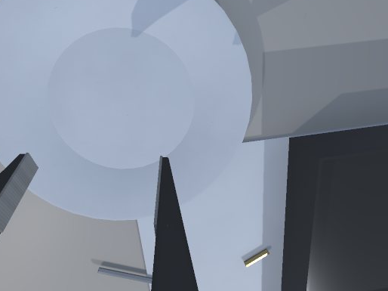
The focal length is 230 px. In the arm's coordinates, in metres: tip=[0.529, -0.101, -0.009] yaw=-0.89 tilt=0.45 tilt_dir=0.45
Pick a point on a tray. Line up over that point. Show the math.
Tray: at (339, 230)
Where the gripper would land: (117, 118)
Gap right in the image ~ 0.247 m
Gap up in the image ~ -0.140 m
Image right, in the arm's axes = (cos(yaw), sin(yaw)) = (cos(-0.89), sin(-0.89)) = (0.629, -0.777)
Image up, in the arm's axes = (-sin(yaw), cos(yaw)) = (0.777, 0.629)
Move = gap right * image right + gap up * image up = 0.247 * (0.629, -0.777) + (-0.140) * (0.777, 0.629) = (0.047, -0.280) m
New position = tip + move = (0.529, -0.101) + (0.047, -0.280) = (0.576, -0.381) m
Distance to move = sqrt(0.047**2 + (-0.280)**2) = 0.284 m
Already lined up (within 0.02 m)? 0.284 >= 0.02, so no
